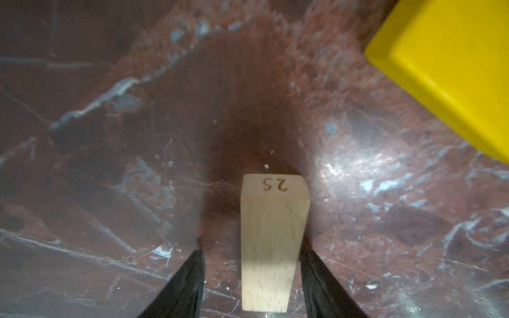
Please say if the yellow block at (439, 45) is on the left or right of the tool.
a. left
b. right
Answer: b. right
